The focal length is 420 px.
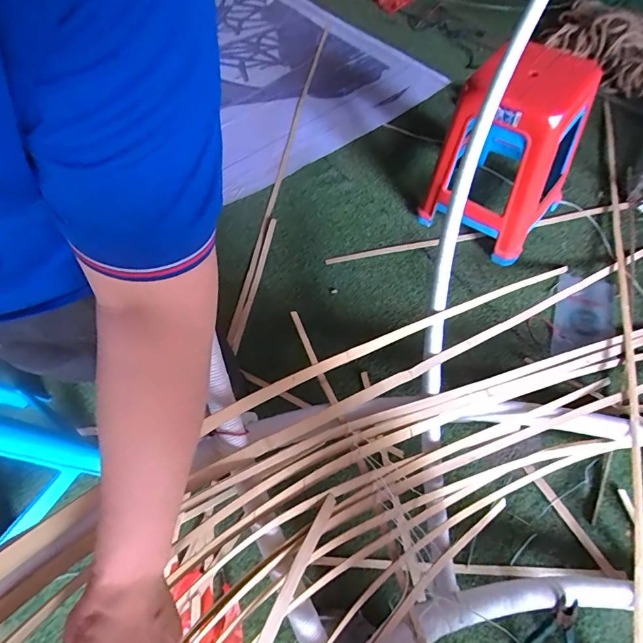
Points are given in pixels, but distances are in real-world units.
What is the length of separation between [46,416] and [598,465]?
1.47 metres

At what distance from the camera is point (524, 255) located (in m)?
1.51

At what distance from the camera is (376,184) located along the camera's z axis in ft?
5.40

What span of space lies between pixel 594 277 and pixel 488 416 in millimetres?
701

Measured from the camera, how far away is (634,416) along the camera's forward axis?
1099 millimetres

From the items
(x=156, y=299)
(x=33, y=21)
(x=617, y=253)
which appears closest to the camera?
(x=33, y=21)

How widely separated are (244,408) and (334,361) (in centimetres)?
19.9

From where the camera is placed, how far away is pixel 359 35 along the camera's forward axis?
2126 mm

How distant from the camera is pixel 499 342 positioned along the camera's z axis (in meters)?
1.27

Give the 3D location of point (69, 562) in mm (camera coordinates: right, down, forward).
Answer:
(-233, 223, 390)

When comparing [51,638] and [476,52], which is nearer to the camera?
[51,638]

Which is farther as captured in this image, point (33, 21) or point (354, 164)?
point (354, 164)

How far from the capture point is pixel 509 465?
103.8cm

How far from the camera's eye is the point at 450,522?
82.4cm

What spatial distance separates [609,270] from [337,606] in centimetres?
126.7

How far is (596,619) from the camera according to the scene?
0.94 meters

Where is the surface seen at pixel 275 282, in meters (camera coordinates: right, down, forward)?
(-0.155, -0.133, 1.438)

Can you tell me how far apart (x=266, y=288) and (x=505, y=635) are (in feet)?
3.67

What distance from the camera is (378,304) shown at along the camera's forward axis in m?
1.37

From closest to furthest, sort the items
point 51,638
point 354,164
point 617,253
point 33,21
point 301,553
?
point 33,21, point 301,553, point 51,638, point 617,253, point 354,164

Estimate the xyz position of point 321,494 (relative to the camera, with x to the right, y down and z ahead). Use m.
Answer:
(-0.001, 0.274, 0.670)

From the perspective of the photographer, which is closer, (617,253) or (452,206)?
(452,206)

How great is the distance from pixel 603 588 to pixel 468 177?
0.97m
